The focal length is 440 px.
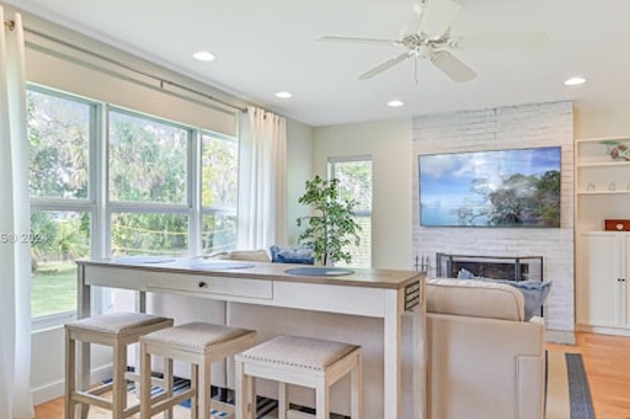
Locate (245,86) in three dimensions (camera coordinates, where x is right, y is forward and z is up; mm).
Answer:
(-656, 4273, 1153)

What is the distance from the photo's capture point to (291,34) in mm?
3063

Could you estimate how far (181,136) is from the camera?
4.12 m

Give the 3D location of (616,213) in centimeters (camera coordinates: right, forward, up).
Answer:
(324, 464, -5)

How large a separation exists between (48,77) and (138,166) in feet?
3.10

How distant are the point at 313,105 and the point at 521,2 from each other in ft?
8.70

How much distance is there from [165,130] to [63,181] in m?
1.08

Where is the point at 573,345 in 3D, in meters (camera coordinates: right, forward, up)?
(2.47, 4.05, -1.30)

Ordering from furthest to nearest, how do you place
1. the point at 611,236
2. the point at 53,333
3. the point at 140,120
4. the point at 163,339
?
1. the point at 611,236
2. the point at 140,120
3. the point at 53,333
4. the point at 163,339

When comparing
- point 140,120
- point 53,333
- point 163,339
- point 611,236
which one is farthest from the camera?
point 611,236

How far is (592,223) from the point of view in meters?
4.73

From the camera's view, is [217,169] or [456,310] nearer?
[456,310]

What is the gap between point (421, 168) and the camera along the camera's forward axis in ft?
17.4

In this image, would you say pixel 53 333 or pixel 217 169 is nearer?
pixel 53 333

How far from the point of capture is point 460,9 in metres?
2.46

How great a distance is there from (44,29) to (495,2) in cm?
275

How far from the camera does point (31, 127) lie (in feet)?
9.55

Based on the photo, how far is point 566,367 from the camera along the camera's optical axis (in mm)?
3407

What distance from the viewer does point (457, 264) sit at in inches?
197

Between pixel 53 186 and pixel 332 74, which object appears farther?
pixel 332 74

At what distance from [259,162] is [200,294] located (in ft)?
8.98

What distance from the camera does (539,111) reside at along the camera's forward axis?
4.69 metres

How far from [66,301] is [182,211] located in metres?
1.29
